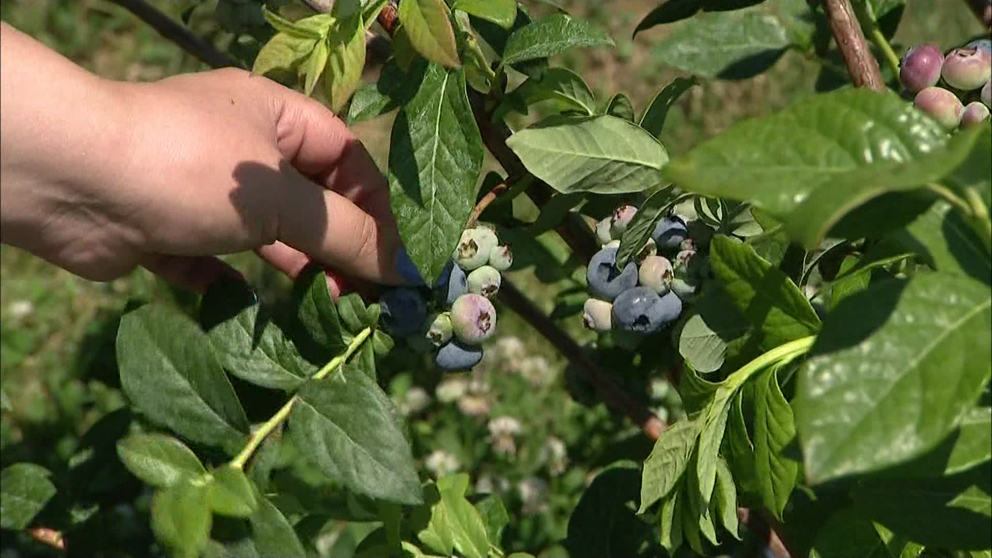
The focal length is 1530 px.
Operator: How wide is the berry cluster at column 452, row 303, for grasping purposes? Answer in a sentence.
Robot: The breadth of the berry cluster at column 452, row 303 is about 3.6 centimeters.
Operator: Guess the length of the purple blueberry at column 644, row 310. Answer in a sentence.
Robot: Taking its longest dimension, the purple blueberry at column 644, row 310 measures about 1.8 centimeters.
